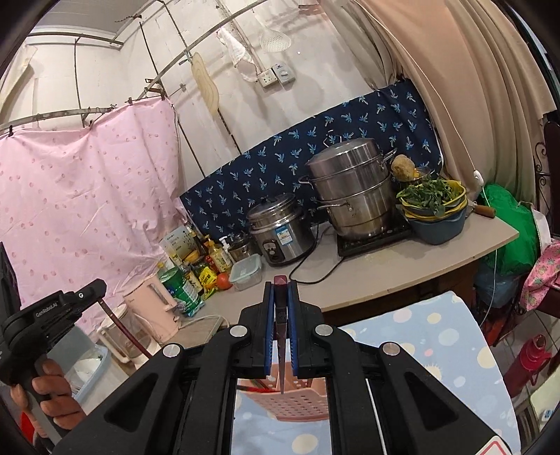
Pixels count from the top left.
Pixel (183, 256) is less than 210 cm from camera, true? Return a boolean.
True
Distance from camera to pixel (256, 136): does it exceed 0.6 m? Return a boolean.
True
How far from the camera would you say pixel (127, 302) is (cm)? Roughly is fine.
63
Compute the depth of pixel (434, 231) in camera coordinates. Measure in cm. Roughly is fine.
53
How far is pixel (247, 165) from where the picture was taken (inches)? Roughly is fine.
42
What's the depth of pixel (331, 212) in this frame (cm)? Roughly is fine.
75
